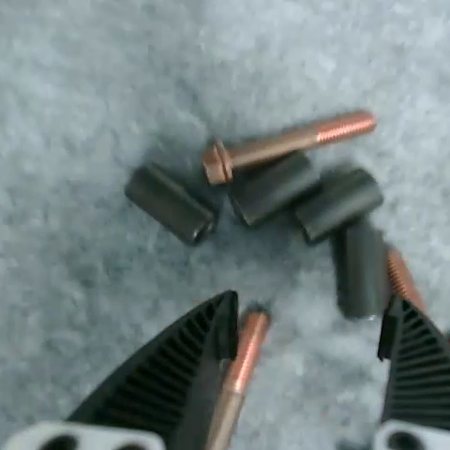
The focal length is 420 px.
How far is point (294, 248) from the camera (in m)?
0.168
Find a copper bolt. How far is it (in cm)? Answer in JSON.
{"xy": [219, 159], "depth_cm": 16.1}
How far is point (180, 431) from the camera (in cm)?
8.1
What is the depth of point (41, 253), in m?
0.163
